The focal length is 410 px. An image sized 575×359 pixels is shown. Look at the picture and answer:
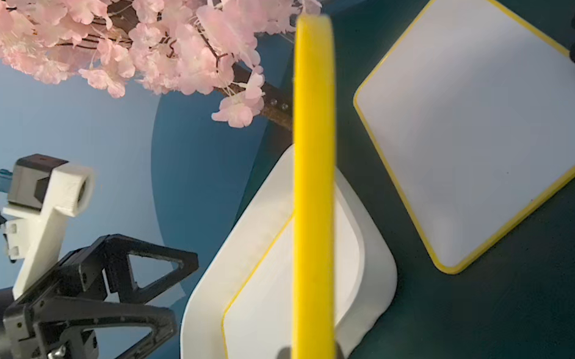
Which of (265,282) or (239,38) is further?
(265,282)

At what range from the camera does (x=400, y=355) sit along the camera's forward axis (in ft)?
1.346

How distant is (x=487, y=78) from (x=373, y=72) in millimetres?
191

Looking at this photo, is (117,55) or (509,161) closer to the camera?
(509,161)

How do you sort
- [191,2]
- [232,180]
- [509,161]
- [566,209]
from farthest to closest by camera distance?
[232,180]
[191,2]
[509,161]
[566,209]

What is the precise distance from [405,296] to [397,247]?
0.163ft

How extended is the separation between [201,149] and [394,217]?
0.460m

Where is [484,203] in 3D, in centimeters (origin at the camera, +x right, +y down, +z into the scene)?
(18.6, 1.9, 38.5)

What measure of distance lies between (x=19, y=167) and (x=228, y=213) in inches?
22.29

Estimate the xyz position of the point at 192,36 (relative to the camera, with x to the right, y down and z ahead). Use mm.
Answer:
(-98, -141, 420)

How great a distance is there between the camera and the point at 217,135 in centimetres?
82.3

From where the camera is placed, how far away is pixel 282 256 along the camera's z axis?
0.615 metres

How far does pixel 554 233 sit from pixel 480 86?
167 mm

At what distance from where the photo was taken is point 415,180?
460mm

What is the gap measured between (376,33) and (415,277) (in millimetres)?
357

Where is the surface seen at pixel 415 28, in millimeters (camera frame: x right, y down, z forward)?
(177, -195, 544)

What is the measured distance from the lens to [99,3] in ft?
1.564

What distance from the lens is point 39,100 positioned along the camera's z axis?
682 millimetres

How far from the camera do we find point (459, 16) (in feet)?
1.589

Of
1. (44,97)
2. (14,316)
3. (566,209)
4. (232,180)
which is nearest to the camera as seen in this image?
(14,316)

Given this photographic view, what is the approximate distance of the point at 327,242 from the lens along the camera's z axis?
6.9 cm

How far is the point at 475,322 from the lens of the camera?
1.184 ft

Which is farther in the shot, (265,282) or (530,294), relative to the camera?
(265,282)
